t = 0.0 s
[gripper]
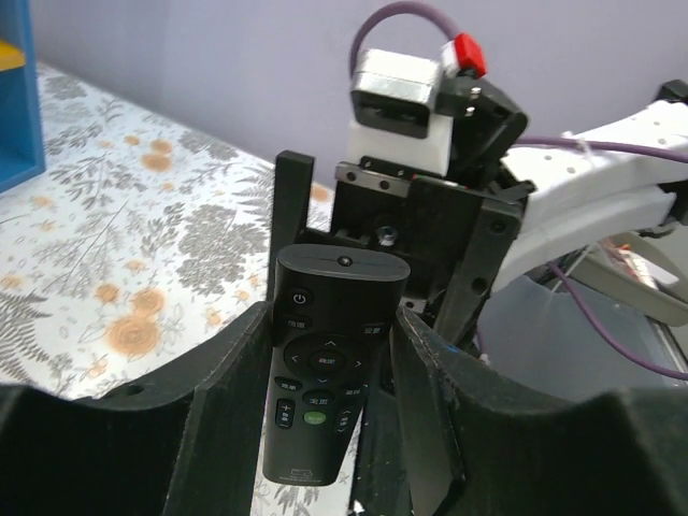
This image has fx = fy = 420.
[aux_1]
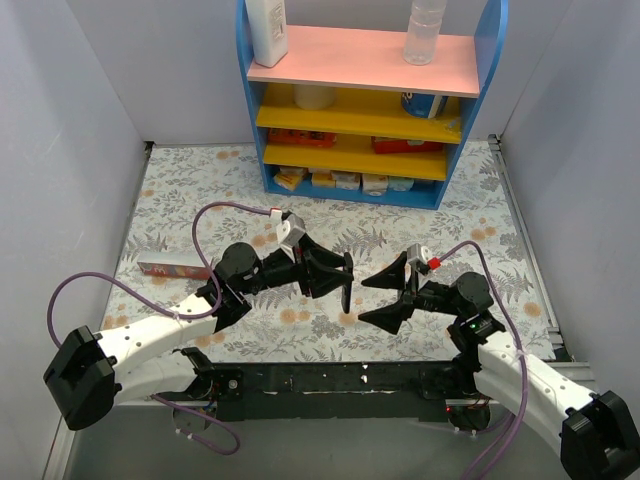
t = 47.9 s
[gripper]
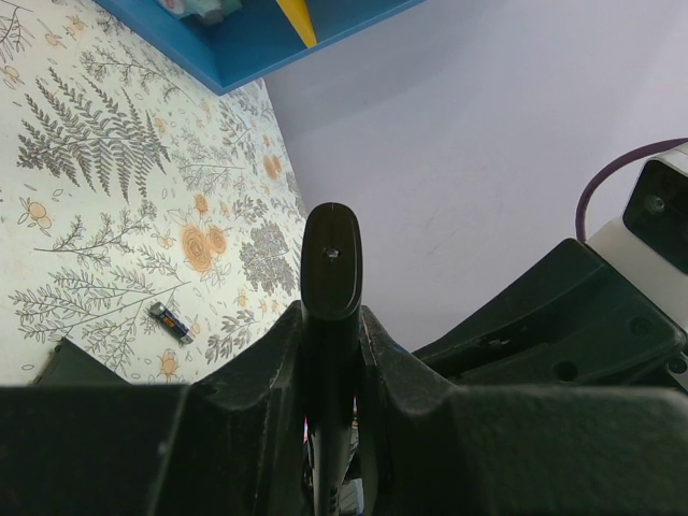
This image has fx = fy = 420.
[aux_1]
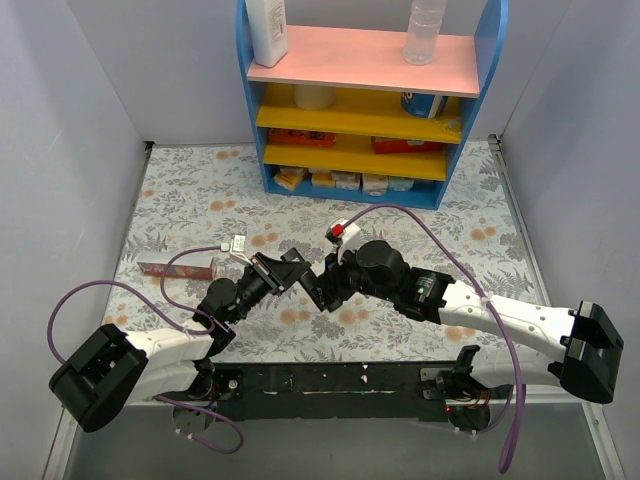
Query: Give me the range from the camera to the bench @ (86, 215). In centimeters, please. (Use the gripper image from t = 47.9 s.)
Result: 27.6 cm
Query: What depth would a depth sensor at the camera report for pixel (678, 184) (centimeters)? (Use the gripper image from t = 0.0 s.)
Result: 39.4 cm
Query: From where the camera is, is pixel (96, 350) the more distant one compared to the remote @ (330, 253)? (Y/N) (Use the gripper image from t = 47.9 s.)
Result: Y
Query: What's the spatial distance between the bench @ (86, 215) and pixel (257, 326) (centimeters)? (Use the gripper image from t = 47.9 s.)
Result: 21.7 cm
